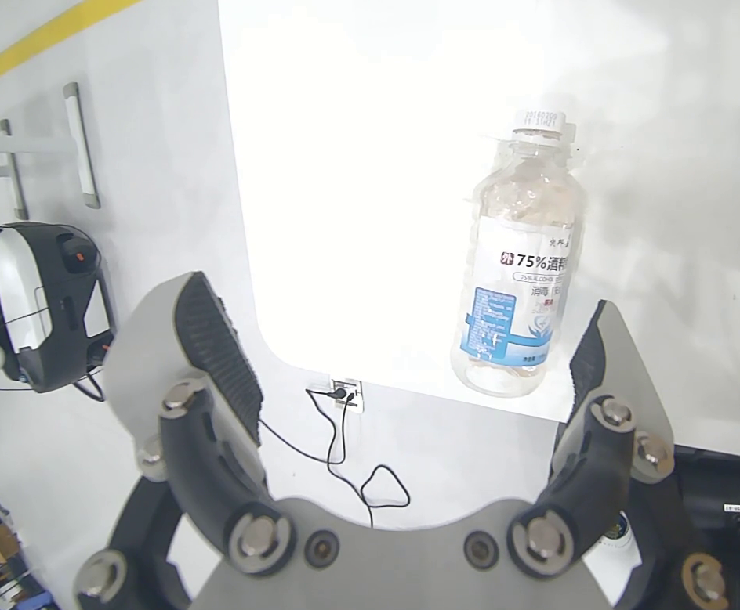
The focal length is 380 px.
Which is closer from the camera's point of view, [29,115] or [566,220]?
[566,220]

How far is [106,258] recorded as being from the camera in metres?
1.633

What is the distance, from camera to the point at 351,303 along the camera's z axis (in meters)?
0.352

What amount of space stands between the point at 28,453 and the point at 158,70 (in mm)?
3018

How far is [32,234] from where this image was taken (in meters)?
1.461

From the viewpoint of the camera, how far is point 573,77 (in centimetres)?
21.5

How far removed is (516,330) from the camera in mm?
223

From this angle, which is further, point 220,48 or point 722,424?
point 220,48

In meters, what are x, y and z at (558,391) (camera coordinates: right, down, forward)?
(0.147, 0.068, 0.282)

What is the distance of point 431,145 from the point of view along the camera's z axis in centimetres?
27.2

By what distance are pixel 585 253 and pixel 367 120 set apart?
19.4 centimetres

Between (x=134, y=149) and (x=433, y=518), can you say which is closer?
(x=433, y=518)

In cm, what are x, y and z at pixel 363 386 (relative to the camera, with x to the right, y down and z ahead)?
(-1.9, 24.4, 114.4)

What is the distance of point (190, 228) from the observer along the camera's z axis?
134.6 cm

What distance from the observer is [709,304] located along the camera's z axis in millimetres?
216

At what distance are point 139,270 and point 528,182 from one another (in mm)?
1678

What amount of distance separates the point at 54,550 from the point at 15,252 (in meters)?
3.133

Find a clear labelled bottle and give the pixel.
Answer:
(521,259)
